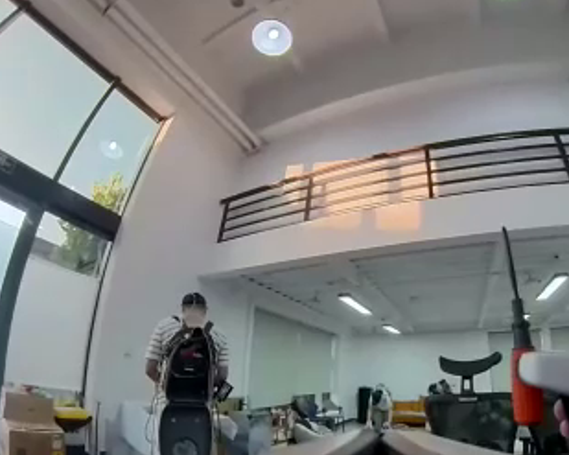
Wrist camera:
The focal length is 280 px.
[request] Which one is farther, camera-wise: the screwdriver at (x=523, y=402) or point (x=398, y=295)? Answer in a sentence.
[reply] Point (x=398, y=295) is further.
[request] How much distance separates the camera from point (x=442, y=59)? Answer in a sentence.
[reply] Its depth is about 3.62 metres.
